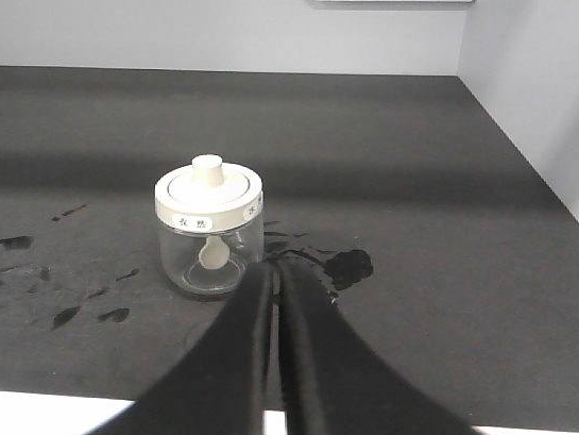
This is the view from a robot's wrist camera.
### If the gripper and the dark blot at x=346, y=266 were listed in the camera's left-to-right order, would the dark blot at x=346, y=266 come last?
yes

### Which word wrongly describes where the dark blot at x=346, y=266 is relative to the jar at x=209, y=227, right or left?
left

